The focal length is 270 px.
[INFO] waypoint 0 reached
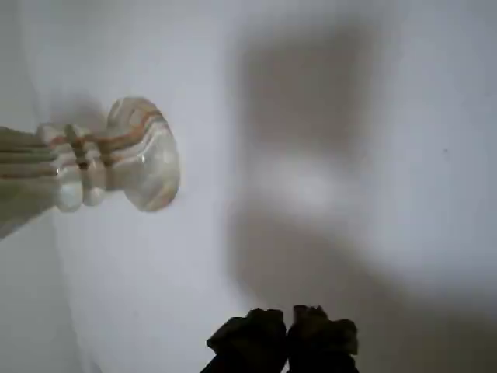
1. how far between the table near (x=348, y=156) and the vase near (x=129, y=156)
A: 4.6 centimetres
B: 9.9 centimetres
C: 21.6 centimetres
B
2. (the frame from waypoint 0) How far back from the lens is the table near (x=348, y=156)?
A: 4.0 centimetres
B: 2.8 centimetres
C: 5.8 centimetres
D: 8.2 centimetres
D
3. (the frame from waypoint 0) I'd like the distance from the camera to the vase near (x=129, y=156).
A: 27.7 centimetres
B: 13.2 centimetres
B
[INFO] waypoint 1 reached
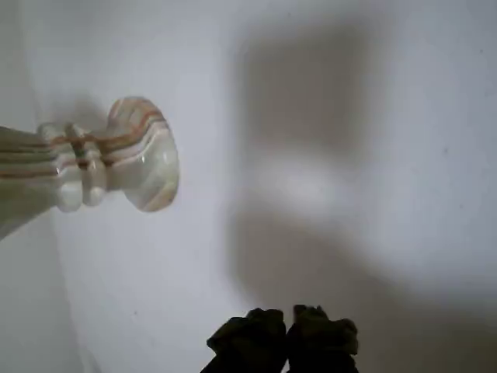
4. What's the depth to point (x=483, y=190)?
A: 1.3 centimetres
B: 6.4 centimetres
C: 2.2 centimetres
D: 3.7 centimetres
B
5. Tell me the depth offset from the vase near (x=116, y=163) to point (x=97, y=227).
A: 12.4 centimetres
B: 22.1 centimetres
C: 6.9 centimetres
A
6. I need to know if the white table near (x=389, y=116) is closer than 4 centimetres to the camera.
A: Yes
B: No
B
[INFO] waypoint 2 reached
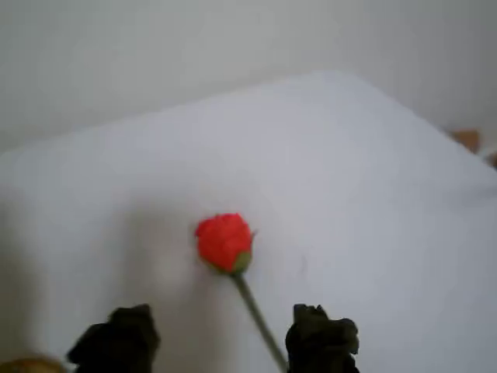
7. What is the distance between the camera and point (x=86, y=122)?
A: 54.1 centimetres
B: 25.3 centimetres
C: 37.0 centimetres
C
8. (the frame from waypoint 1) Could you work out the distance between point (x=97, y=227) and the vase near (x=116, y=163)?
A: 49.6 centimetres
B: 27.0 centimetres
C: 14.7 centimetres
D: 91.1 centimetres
C
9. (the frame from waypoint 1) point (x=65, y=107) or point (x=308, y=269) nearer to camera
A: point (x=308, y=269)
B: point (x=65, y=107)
A
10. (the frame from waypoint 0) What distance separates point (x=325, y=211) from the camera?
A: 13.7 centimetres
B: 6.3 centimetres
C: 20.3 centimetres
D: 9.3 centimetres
D
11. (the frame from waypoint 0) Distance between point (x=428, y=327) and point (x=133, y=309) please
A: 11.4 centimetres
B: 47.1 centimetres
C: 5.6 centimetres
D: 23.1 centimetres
D
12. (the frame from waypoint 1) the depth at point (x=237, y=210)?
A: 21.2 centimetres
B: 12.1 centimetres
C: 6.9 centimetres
B
